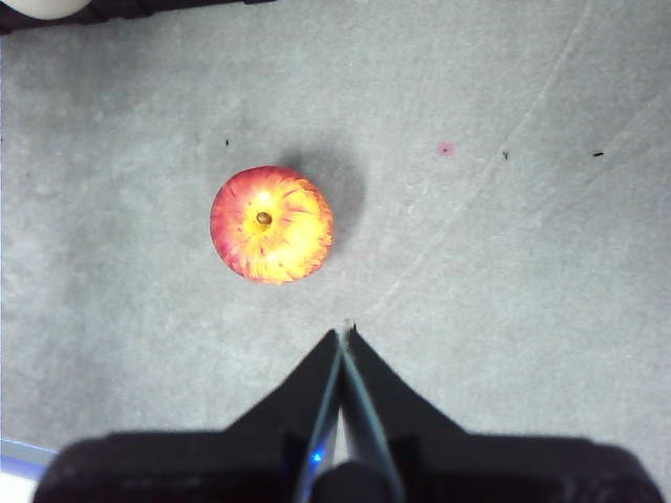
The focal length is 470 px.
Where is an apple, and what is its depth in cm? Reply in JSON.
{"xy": [271, 219], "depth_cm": 28.4}
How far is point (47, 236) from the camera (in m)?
0.40
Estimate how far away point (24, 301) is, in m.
0.41
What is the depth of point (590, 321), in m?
0.29
